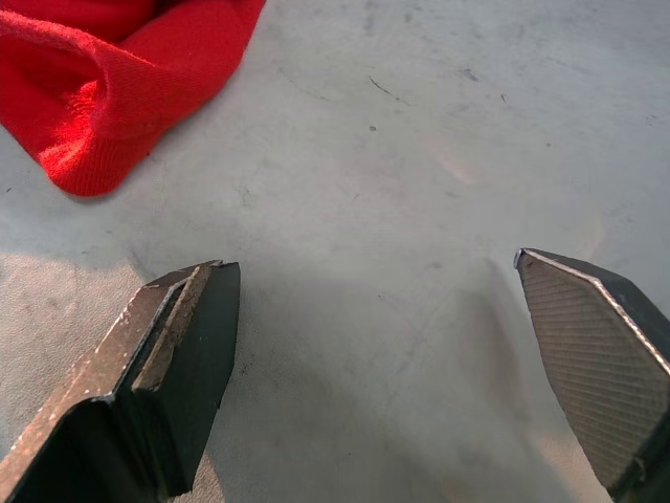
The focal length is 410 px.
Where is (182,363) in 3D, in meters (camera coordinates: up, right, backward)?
(-0.018, -0.024, -0.065)

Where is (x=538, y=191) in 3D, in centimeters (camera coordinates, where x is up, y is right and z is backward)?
(1.9, 6.5, -13.2)

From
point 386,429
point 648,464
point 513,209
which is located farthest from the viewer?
point 513,209

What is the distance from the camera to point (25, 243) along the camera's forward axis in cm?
11.0

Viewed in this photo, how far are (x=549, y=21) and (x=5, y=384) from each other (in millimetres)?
248

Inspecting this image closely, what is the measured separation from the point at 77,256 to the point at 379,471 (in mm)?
93

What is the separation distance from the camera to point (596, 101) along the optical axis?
6.35 inches

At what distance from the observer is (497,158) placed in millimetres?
138

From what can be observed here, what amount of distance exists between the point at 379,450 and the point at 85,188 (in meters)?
0.10

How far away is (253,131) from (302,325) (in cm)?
6.9

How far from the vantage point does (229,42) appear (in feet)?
0.49

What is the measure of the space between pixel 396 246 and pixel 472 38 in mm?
122

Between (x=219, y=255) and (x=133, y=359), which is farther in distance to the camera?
(x=219, y=255)

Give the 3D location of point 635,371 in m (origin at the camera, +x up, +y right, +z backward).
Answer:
(-0.019, 0.046, -0.062)

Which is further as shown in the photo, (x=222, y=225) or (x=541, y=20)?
(x=541, y=20)

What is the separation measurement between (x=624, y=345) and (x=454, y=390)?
0.139 ft

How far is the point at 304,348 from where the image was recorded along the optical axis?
10.0cm

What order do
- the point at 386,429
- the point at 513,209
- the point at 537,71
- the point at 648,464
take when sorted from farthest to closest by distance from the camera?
the point at 537,71 > the point at 513,209 > the point at 386,429 > the point at 648,464

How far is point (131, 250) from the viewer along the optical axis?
0.362 feet

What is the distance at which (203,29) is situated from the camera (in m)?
0.14

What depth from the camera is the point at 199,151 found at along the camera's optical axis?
0.425ft

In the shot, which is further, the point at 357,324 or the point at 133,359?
the point at 357,324

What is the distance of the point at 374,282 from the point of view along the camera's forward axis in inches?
4.37
